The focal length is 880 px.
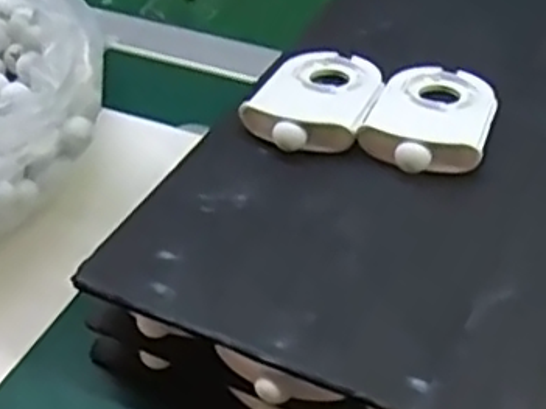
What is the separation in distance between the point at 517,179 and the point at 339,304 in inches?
4.52

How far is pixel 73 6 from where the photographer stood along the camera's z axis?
0.44 metres

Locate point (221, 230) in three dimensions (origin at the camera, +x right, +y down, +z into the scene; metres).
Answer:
(-0.023, 0.012, 0.391)

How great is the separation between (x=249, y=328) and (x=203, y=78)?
35.9 centimetres

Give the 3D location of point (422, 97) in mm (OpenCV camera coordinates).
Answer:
(76, -55, 445)

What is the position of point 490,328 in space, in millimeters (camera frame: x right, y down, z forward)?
(85, 48, 340)

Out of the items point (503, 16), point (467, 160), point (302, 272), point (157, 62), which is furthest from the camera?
point (157, 62)

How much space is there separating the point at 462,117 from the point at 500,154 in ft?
0.09

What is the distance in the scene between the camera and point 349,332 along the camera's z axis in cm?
34.1

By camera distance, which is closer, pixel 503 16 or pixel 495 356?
pixel 495 356

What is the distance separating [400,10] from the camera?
528mm

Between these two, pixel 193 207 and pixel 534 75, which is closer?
pixel 193 207

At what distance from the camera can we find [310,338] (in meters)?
0.34

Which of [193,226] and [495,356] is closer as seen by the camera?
[495,356]

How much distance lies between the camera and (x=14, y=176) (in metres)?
0.42

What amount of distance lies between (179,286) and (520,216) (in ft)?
0.50

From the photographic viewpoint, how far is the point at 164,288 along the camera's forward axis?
1.197ft

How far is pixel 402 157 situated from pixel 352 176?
1.01 inches

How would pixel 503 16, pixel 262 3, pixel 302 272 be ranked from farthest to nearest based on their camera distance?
pixel 262 3 > pixel 503 16 > pixel 302 272

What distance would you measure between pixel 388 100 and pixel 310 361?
16.2cm

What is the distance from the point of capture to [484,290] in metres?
0.35

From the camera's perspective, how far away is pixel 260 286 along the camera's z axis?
0.36 meters

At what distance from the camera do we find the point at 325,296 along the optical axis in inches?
14.03
